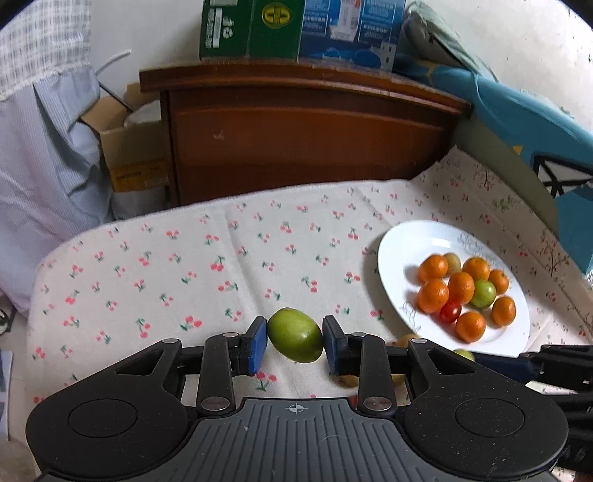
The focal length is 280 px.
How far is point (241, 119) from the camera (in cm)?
31.3
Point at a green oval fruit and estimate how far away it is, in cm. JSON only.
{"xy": [293, 333], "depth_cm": 13.9}
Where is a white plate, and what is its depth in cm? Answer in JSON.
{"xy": [408, 243], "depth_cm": 30.3}
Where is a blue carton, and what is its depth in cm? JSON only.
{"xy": [359, 32], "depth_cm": 41.9}
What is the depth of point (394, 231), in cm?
30.6
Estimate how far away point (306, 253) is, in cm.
28.1
